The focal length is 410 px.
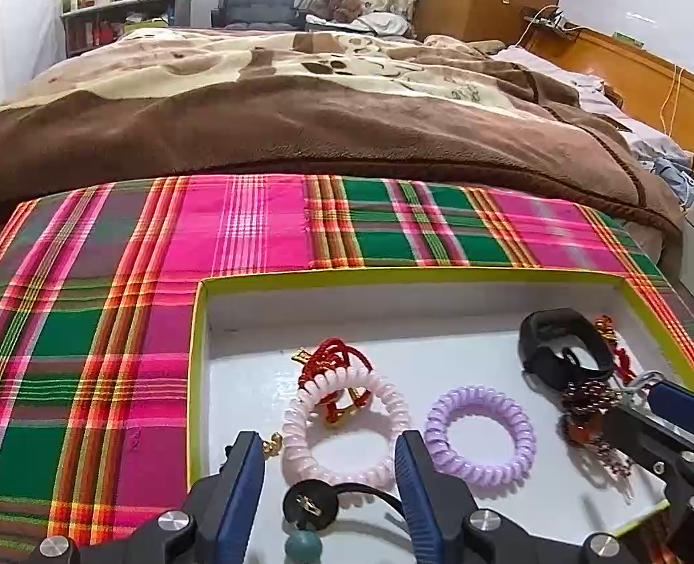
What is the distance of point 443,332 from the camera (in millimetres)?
221

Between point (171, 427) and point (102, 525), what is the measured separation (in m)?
0.054

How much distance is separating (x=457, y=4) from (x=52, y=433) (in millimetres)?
2453

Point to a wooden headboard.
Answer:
(660,91)

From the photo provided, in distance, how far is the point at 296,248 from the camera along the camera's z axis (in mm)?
266

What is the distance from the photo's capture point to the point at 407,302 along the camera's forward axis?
0.713ft

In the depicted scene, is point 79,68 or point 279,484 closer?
point 279,484

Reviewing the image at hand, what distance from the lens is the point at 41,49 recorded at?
1.479 meters

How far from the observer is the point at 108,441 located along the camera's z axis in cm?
14.7

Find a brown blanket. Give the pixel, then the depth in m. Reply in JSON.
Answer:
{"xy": [270, 129], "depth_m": 0.607}

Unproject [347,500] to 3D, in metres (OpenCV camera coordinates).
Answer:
(0.000, 0.084, 0.143)

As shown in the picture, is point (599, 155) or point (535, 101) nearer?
point (599, 155)

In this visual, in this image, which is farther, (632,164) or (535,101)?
(535,101)

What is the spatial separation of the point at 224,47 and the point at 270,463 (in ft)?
3.924

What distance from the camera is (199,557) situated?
0.208 feet

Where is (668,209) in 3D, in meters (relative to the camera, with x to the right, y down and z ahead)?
(0.803, -0.214, 0.789)

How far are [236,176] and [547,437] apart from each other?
0.295 meters

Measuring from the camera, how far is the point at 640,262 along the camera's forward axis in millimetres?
342

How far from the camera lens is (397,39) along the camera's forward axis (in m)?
2.176
